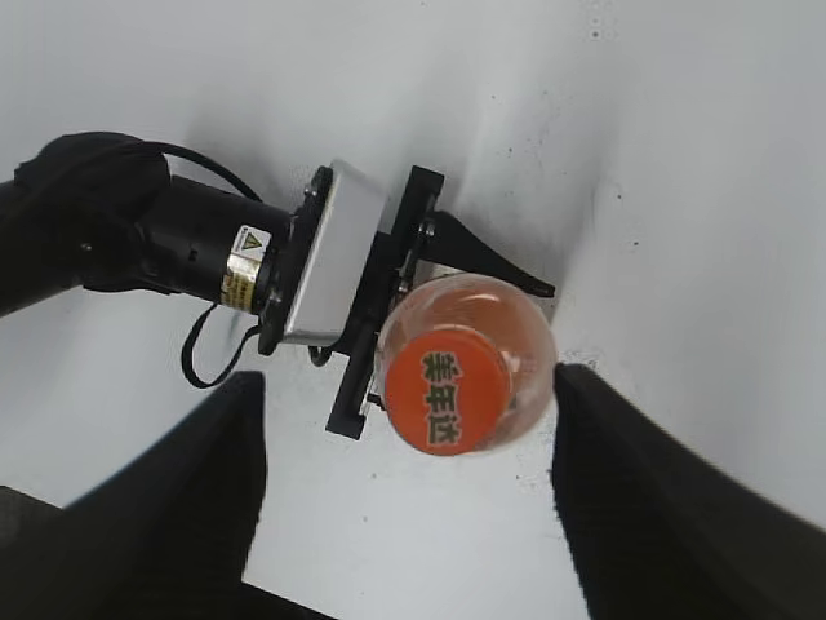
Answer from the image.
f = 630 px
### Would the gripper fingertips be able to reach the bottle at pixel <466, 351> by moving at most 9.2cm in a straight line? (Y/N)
Y

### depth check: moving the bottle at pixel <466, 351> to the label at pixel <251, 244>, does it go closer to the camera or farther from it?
farther

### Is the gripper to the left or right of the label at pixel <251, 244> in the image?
right

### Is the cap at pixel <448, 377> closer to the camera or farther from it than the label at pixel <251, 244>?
closer

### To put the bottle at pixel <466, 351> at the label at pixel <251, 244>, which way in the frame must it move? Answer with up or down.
up

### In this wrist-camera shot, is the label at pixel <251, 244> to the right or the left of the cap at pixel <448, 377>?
left

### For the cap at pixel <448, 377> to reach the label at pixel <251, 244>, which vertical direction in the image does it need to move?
up

